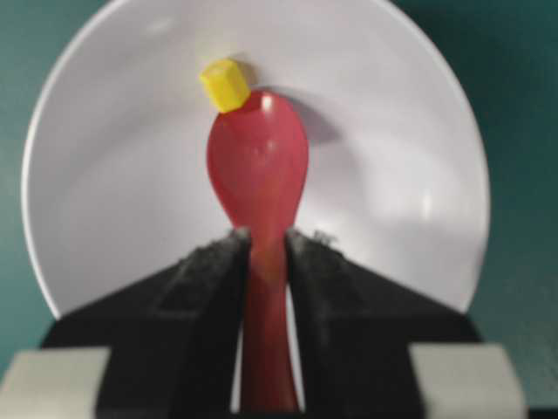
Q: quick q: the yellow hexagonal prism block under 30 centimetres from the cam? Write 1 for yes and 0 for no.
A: 1
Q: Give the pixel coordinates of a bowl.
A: column 392, row 157
